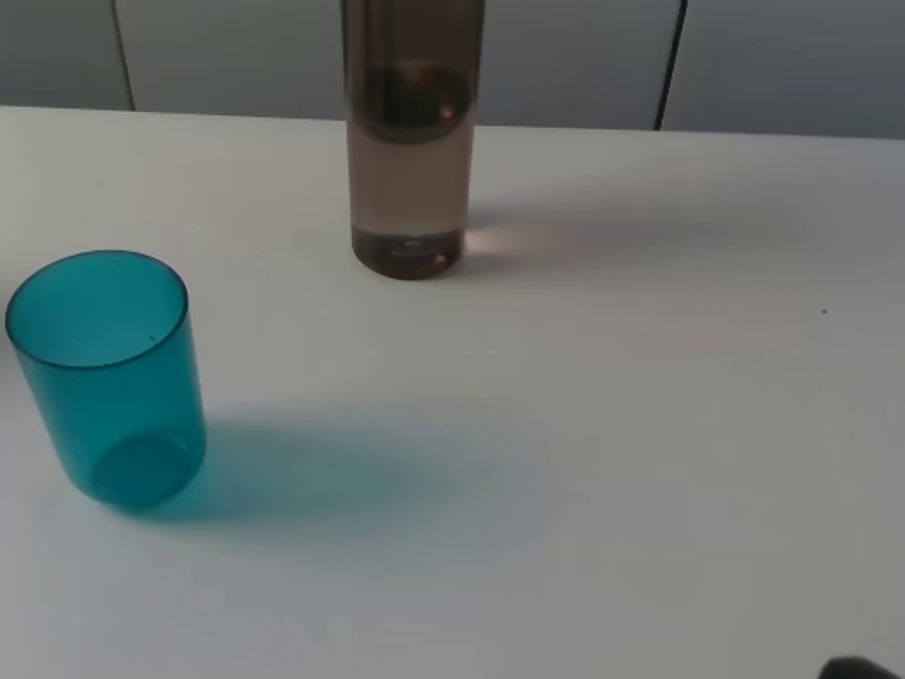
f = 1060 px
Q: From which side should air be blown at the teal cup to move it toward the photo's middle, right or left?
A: left
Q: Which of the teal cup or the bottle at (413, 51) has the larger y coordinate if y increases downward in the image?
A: the teal cup
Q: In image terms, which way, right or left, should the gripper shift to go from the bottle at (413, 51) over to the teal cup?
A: left
